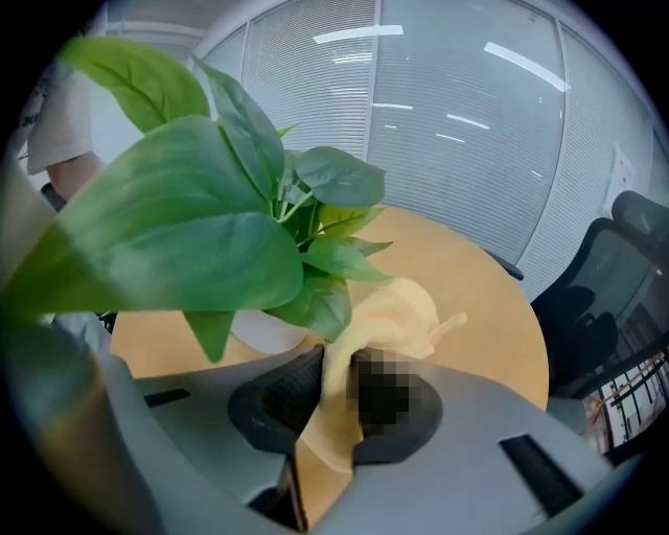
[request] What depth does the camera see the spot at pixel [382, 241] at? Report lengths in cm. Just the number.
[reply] 40.3
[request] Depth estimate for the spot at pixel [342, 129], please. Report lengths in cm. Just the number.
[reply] 74.0
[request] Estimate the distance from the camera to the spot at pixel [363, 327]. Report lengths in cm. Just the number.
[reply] 10.1
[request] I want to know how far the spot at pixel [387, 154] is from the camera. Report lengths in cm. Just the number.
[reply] 73.4
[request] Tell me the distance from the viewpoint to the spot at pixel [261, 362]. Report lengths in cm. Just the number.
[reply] 7.3
